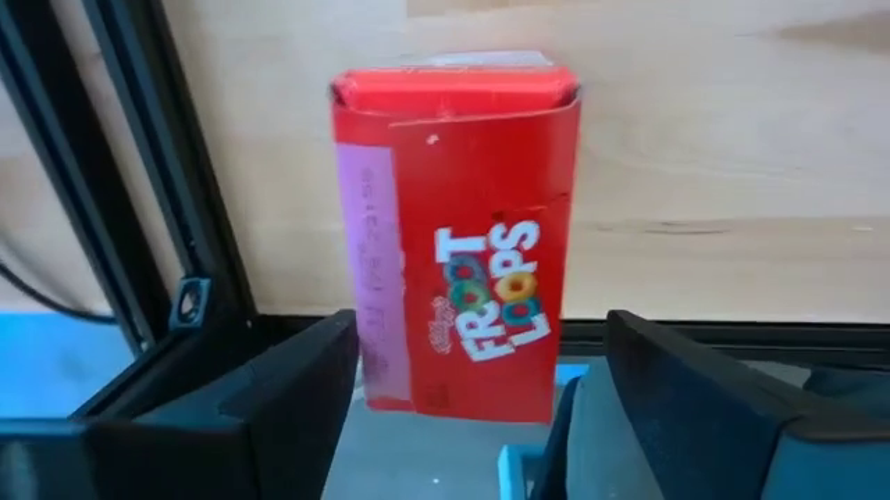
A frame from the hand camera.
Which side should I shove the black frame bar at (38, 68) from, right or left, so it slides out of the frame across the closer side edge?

right

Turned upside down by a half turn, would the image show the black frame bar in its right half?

yes

